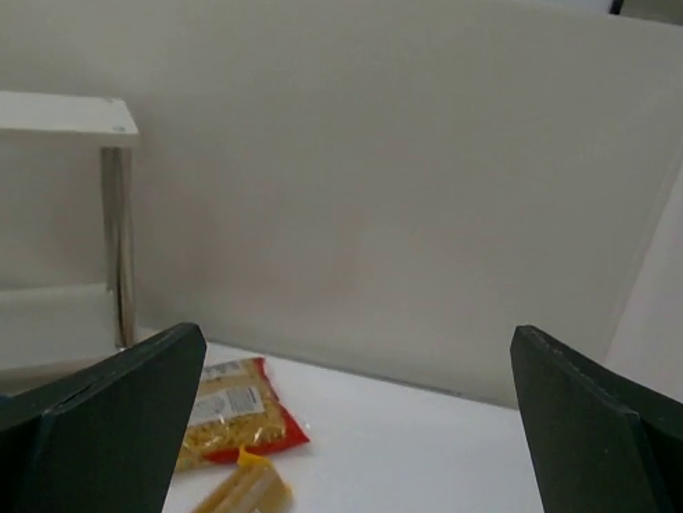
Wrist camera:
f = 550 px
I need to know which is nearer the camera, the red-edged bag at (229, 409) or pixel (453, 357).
the red-edged bag at (229, 409)
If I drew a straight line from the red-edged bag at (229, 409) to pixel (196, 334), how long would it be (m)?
0.539 m
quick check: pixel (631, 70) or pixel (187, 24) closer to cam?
pixel (631, 70)
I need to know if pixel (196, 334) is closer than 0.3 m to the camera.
yes
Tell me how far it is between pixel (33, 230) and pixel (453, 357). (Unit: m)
0.685 m
